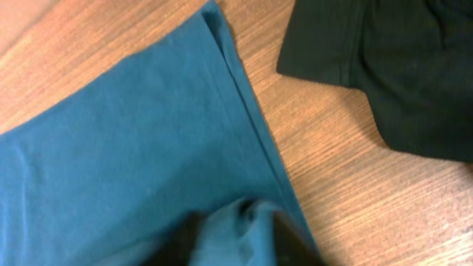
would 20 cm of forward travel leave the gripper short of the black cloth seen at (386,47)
no
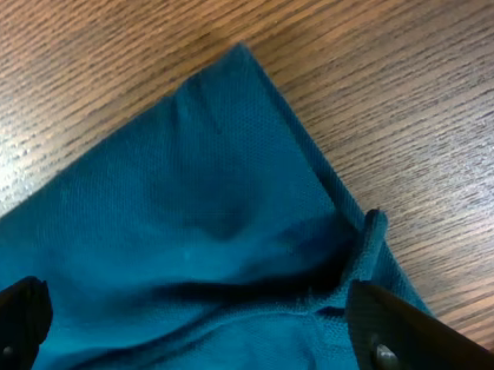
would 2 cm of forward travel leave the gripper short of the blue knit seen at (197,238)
yes
